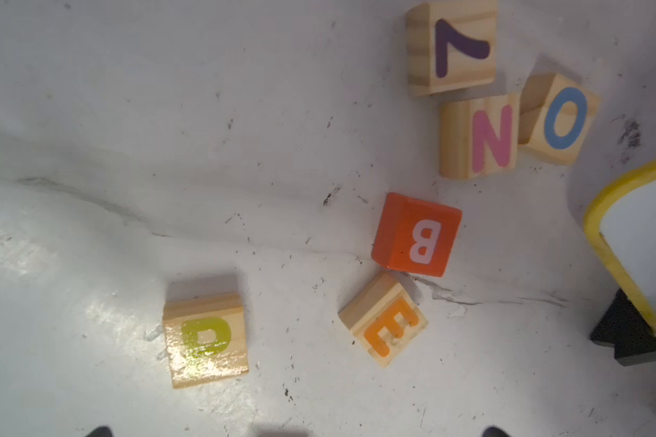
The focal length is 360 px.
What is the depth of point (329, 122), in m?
0.143
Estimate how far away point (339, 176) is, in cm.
15.0
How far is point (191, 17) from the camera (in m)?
0.120
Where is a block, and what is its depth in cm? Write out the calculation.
Location: (450, 27)
Edges: (407, 48), (496, 44)
Size in the image = √((496 − 407)² + (48 − 44)²) = 89 px
Actual size ≈ 3.4 cm
Depth = focal length × actual size ÷ size in the image = 360 × 3.4 ÷ 89 = 13.8 cm
